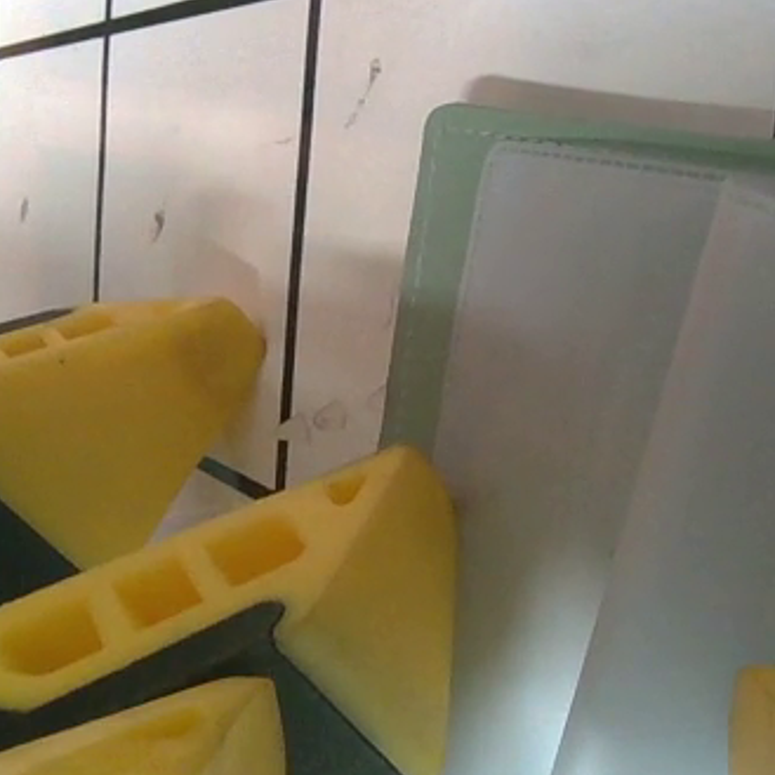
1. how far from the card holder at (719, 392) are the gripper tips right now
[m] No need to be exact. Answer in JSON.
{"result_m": 0.04}
